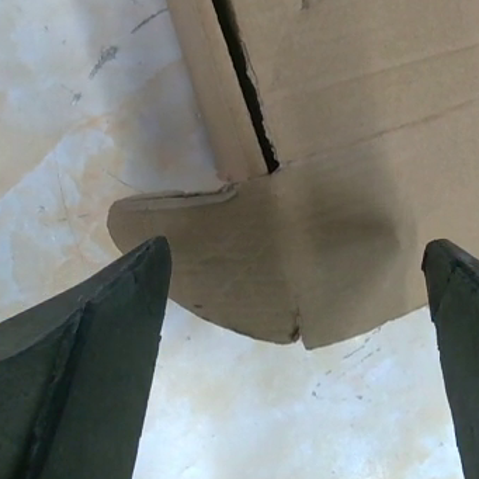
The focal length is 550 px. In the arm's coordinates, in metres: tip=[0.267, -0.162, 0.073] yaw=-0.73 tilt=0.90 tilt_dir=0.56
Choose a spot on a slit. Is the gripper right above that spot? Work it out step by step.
Slit: pixel (224, 28)
Spot straight below the gripper: (304, 254)
Gap right in the image ≈ -0.022 m
Gap up in the image ≈ 0.059 m
Image right, in the arm's axes = (cos(yaw), sin(yaw)) = (cos(-0.73), sin(-0.73)) = (0.745, -0.667)
Image up, in the arm's axes = (-sin(yaw), cos(yaw)) = (0.667, 0.745)
Move = gap right × image right + gap up × image up = -0.022 × (0.745, -0.667) + 0.059 × (0.667, 0.745) = (0.023, 0.059) m
Target = tip + move = (0.267, -0.162) + (0.023, 0.059) = (0.290, -0.103) m
Distance to move = √(0.023² + 0.059²) = 0.063 m
Lined up (within 0.02 m)? 0.063 ≥ 0.02, so no
